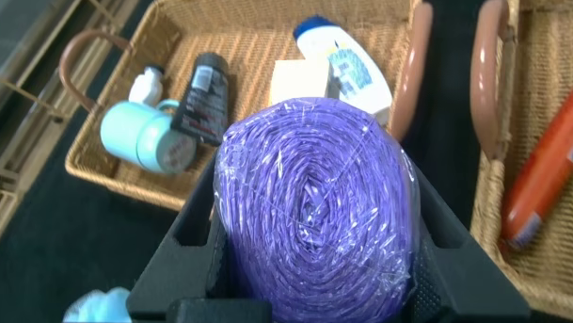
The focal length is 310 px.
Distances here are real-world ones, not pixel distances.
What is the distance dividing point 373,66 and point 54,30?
2.351 metres

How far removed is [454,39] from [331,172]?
347 mm

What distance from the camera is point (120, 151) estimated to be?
14.32 inches

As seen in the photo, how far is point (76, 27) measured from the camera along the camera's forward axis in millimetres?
1955

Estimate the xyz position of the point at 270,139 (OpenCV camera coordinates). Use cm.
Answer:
(-0.4, -0.6, 8.7)

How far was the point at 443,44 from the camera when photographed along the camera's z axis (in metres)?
0.347

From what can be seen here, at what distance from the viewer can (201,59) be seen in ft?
1.302

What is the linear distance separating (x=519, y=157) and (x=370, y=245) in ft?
0.892

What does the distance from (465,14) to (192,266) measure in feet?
1.353

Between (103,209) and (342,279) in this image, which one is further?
(103,209)

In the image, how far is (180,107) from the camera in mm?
349

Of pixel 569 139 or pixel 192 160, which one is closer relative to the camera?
pixel 569 139

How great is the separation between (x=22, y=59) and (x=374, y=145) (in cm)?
252.3

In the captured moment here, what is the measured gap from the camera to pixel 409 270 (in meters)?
0.078

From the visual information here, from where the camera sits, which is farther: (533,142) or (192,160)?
(192,160)

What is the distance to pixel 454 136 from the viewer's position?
30.3 cm

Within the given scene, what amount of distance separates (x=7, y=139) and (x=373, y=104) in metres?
2.229

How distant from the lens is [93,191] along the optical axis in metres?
0.453

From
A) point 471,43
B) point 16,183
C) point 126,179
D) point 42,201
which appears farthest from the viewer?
point 16,183

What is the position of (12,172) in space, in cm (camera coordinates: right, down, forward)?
(-158.2, 6.5, 173.8)

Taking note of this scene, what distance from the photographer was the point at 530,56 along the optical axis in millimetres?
305

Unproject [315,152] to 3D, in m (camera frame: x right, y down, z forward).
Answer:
(0.008, -0.003, 0.085)

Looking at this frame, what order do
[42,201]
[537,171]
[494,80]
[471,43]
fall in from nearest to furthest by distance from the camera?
[494,80] < [537,171] < [471,43] < [42,201]
